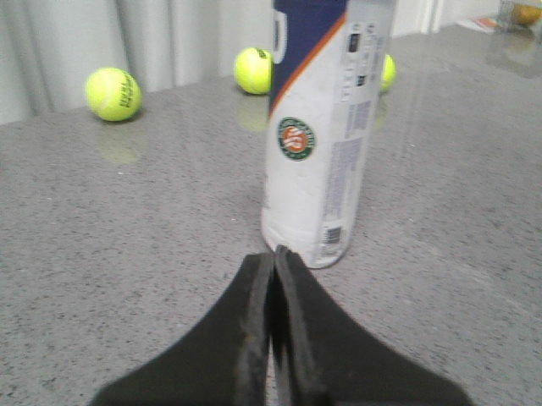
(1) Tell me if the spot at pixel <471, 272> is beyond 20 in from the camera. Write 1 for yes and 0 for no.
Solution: 0
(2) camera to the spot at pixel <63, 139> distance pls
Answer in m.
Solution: 0.498 m
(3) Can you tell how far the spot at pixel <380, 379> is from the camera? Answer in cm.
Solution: 6.1 cm
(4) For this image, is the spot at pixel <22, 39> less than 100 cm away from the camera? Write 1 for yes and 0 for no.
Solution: 1
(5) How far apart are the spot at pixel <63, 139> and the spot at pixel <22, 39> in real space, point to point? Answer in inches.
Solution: 5.8 in
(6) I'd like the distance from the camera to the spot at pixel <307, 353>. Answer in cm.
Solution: 6.9 cm
